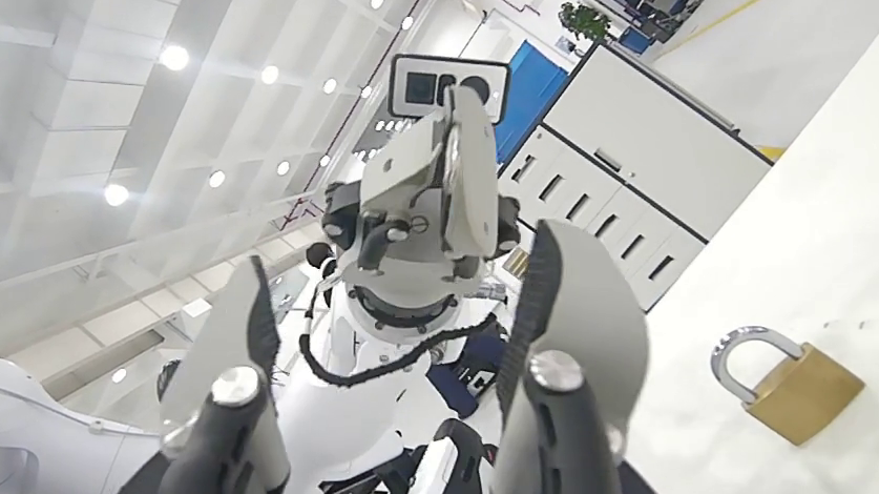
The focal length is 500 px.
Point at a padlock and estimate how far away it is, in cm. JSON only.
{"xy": [807, 389], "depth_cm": 23.4}
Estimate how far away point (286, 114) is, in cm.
580.6
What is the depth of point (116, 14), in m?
3.35
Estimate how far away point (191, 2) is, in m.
3.94
